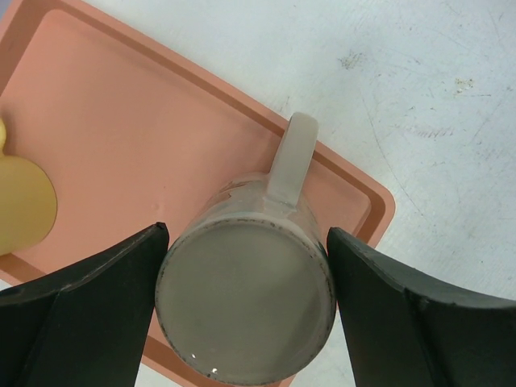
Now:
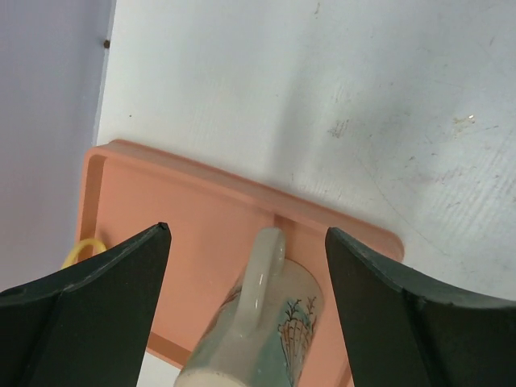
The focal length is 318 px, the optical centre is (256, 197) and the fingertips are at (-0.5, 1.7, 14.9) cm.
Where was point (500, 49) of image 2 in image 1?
[505, 25]
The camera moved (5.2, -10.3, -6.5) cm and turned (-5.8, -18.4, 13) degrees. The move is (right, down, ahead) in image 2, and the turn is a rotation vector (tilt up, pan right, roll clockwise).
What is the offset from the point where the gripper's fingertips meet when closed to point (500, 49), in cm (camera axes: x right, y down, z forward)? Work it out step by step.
In image 1: (505, 25)
Lens distortion: small
With the camera's turn undone = (505, 25) rotated by (5.8, 18.4, -13) degrees = (690, -200)
Disparity in y = -200 − 49 = -249 px
Pixels from centre = -200 − 197 = -397 px
Depth = (focal length × move down − pixels from centre × move ahead) / disparity = (318 × (-10.3) − (-397) × (-6.5)) / (-249) = (-3275.4 − 2580.5) / (-249) = -5855.9 / (-249) = 23.5 cm
Right of the camera ≈ 18.3 cm
Down from the camera ≈ -11.1 cm
Offset = (right, down, depth) − fingertips = (18.3, -11.1, 23.5) − (-0.5, 1.7, 14.9) = (18.8, -12.8, 8.6) cm
Between the fingers? no
